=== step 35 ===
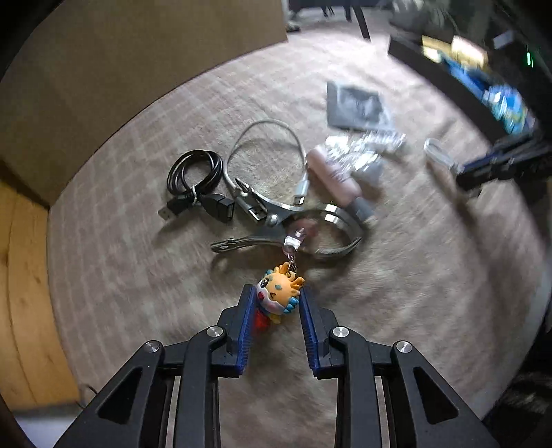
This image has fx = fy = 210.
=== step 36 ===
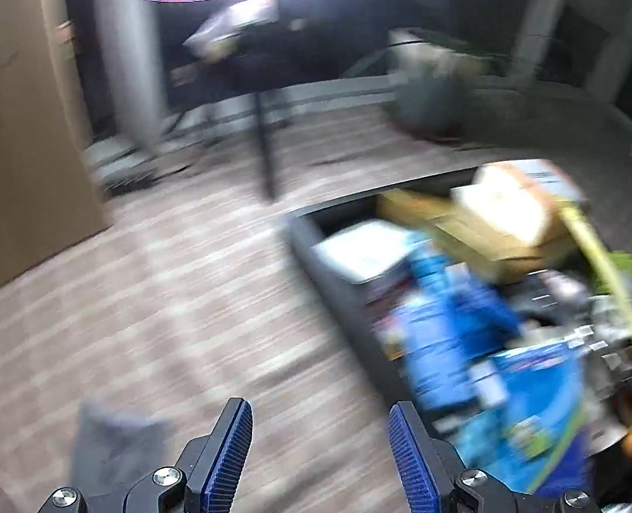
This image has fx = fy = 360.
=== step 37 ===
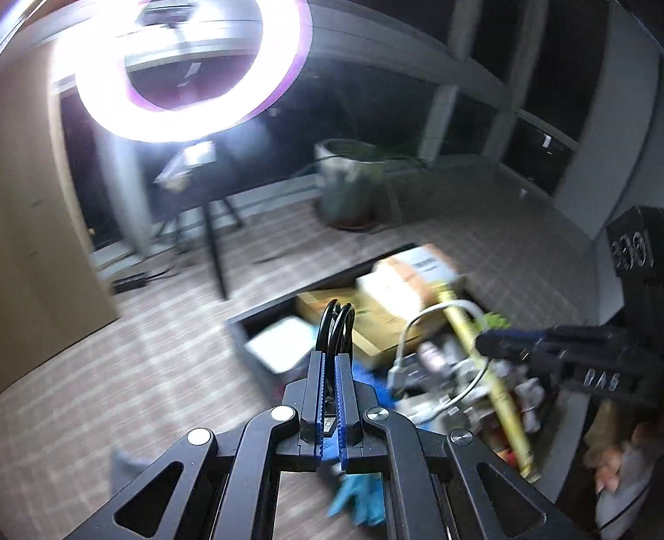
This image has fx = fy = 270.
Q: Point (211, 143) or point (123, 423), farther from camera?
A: Point (211, 143)
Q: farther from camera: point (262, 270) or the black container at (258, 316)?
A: Point (262, 270)
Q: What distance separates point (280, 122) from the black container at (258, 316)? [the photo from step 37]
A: 398 millimetres
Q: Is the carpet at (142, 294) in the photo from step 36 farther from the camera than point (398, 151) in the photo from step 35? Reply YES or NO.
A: YES
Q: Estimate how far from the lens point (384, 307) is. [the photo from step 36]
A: 274 millimetres
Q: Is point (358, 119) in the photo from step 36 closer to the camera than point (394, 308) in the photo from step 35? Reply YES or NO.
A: NO
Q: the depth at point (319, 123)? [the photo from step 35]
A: 199 millimetres
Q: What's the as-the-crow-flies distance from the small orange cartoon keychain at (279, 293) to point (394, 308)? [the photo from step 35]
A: 95 millimetres
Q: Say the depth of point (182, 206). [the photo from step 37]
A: 453 millimetres
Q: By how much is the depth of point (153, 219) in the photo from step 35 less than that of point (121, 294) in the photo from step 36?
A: 102 millimetres
